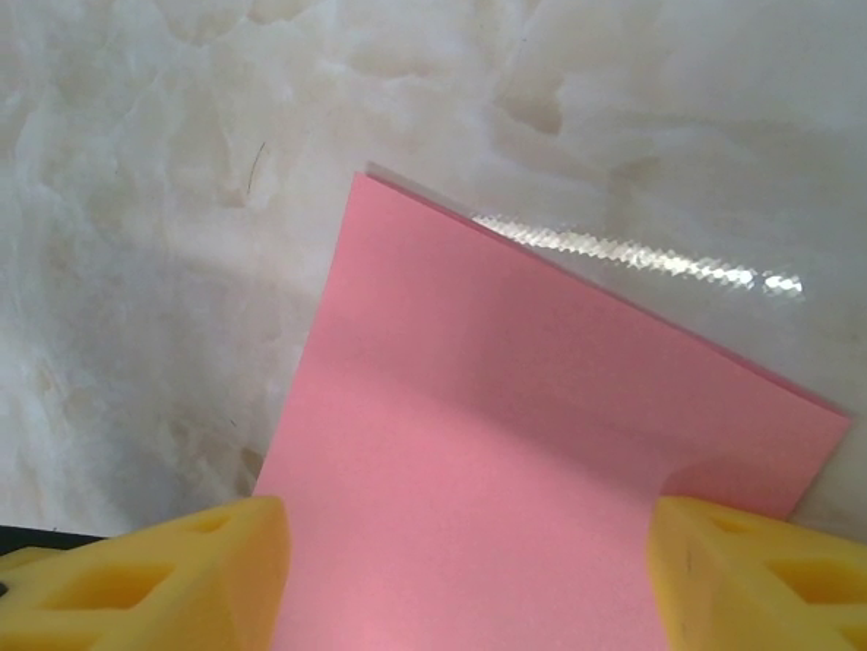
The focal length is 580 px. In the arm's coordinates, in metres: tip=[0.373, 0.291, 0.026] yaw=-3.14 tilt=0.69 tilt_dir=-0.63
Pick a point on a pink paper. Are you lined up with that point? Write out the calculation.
Pink paper: pixel (491, 417)
Spot straight below the gripper: (519, 491)
Error right in the picture ≈ -0.006 m
Error up in the picture ≈ 0.014 m
Picture right, in the arm's axes = (cos(yaw), sin(yaw)) = (cos(-3.14), sin(-3.14)) = (-1.000, -0.002)
Picture up, in the arm's axes = (-sin(yaw), cos(yaw)) = (0.002, -1.000)
Move = error right * picture right + error up * picture up = -0.006 * (-1.000, -0.002) + 0.014 * (0.002, -1.000) = (0.006, -0.014) m
Goal = tip + move = (0.373, 0.291) + (0.006, -0.014) = (0.379, 0.277) m
Length of the move = sqrt(0.006^2 + (-0.014)^2) = 0.015 m
Lined up (within 0.02 m)? 0.015 < 0.02, so yes
